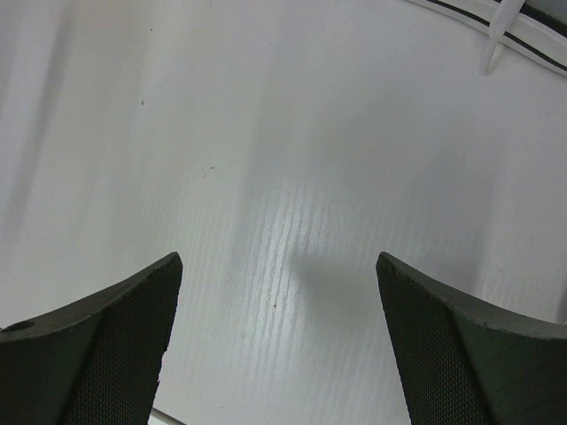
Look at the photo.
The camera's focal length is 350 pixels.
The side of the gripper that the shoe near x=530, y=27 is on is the right.
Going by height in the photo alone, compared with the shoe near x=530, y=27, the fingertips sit lower.
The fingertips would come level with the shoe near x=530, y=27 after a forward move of 3.2 inches.
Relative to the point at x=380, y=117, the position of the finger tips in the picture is lower.
